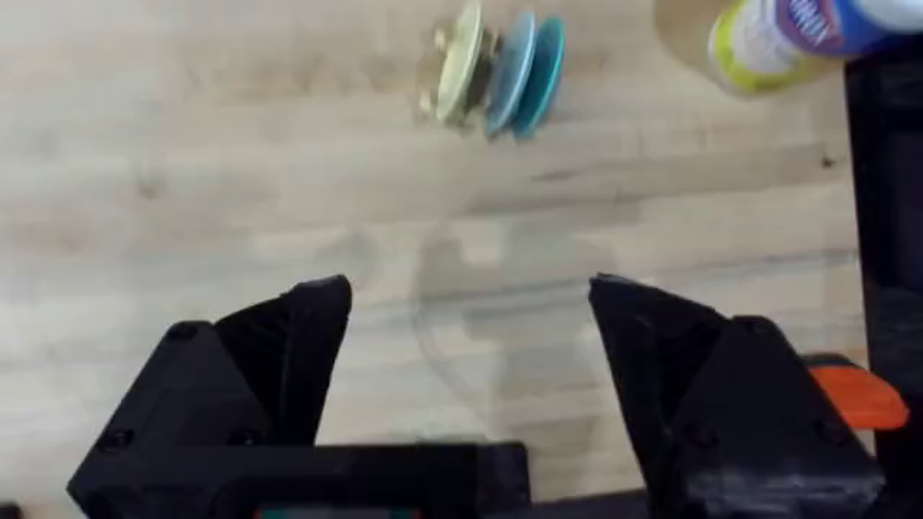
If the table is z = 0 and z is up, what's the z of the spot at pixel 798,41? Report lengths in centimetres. 12.2cm
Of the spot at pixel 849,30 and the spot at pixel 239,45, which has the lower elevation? the spot at pixel 239,45
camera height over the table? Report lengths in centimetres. 54.6cm
